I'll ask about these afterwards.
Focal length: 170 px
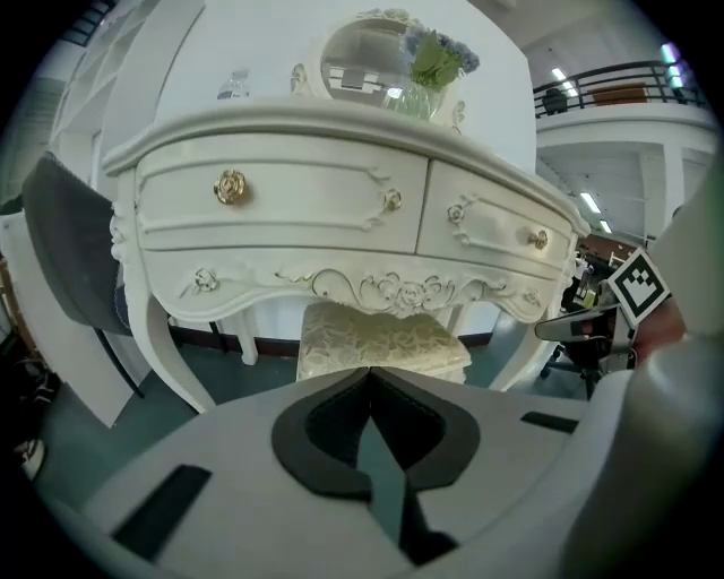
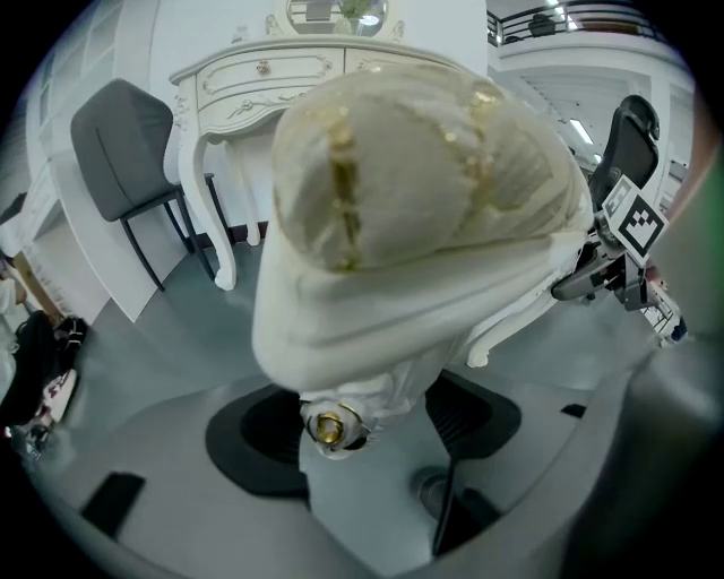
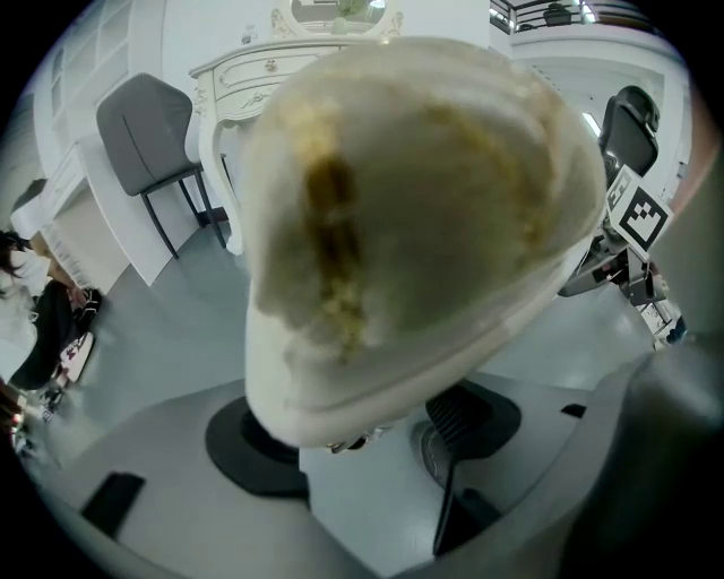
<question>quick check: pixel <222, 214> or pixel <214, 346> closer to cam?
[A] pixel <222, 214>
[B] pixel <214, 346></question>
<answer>B</answer>
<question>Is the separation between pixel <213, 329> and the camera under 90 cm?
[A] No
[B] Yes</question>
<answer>B</answer>
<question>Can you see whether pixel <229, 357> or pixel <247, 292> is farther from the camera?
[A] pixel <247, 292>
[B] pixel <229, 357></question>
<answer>A</answer>
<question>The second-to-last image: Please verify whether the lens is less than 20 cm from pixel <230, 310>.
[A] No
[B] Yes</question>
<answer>A</answer>
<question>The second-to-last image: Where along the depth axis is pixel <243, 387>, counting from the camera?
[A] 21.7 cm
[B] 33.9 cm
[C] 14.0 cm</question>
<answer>B</answer>
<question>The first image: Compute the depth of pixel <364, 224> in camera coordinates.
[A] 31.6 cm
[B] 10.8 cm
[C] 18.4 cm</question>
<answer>C</answer>
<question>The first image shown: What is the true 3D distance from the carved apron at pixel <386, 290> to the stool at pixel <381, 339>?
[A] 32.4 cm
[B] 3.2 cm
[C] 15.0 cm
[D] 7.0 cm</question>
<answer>C</answer>
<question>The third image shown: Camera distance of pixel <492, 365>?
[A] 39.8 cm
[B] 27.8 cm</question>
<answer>A</answer>
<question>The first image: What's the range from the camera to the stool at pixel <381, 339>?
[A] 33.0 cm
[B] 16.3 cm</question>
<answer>A</answer>
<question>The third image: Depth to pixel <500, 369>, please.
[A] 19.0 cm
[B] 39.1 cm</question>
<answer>B</answer>
